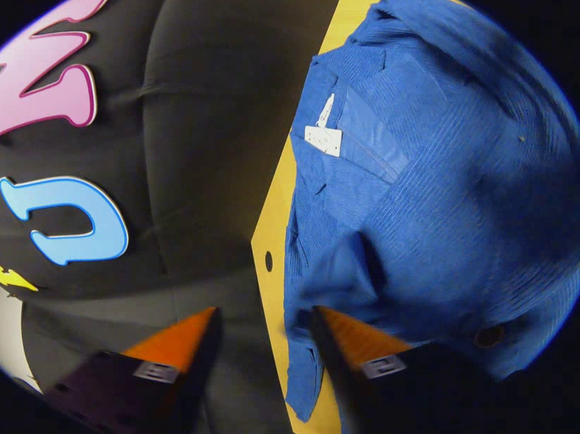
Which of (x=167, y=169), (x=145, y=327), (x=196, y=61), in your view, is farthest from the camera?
(x=145, y=327)

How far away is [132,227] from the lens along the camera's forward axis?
0.400m

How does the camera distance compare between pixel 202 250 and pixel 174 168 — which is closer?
pixel 174 168

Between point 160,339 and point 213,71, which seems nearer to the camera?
point 160,339

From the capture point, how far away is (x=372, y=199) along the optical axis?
0.176 meters

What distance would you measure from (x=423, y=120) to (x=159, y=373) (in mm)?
214

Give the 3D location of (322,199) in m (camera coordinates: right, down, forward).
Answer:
(0.037, -0.022, 0.248)

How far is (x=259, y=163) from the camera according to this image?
0.409 m

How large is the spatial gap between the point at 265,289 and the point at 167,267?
27.6 centimetres

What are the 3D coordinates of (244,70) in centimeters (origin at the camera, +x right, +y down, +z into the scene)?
(-5.5, -23.2, 24.4)

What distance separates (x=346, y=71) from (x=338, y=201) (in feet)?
0.510

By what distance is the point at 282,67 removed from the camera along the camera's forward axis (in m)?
0.258

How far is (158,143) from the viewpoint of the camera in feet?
0.946

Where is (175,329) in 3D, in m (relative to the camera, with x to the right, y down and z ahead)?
(-0.065, 0.077, 0.105)

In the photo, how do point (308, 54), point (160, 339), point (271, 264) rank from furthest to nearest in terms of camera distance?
point (271, 264) > point (308, 54) > point (160, 339)

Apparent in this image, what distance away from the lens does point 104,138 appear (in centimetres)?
23.3

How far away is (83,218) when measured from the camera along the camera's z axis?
0.314 metres

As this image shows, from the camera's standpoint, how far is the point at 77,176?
0.824 ft

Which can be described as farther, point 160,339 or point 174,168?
point 174,168

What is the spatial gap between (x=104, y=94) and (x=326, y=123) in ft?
0.984

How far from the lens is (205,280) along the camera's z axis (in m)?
0.613

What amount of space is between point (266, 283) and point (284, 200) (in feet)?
0.862

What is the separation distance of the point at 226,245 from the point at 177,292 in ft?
0.821
